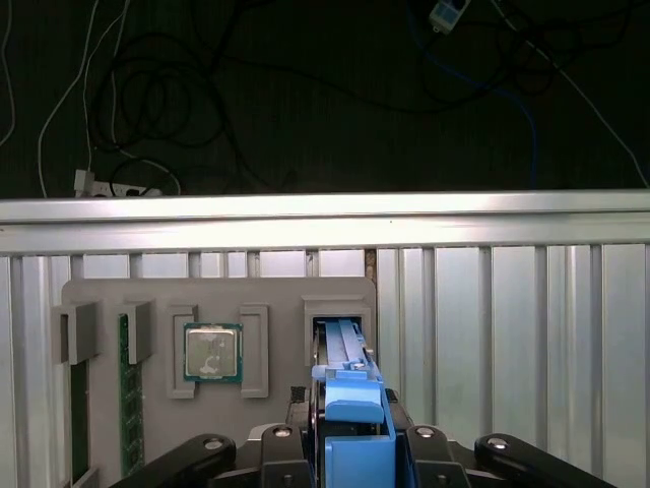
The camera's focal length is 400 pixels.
Q1. Which is farther from the spot the photo was taken from, the disk at (340, 341) or point (223, 178)?
(a) the disk at (340, 341)
(b) point (223, 178)
A1. b

Q2. Range to point (400, 154)?
(a) 111.2 cm
(b) 899.4 cm
(c) 223.3 cm
(d) 448.1 cm
A2. a

Q3. Is the distance from the camera to point (416, 144) smaller than the distance from the camera to point (83, 439)?
(a) No
(b) Yes
A3. a

Q4. Along the viewing direction, how far away is point (81, 338)?
(a) 24.6 cm
(b) 83.6 cm
(c) 45.3 cm
A4. a

Q5. Distance of point (352, 165) from camera < 50 cm?
(a) No
(b) Yes
A5. a

Q6. Any idea how far point (81, 338) is from point (223, 178)?
(a) 89.5 cm
(b) 169.1 cm
A6. a

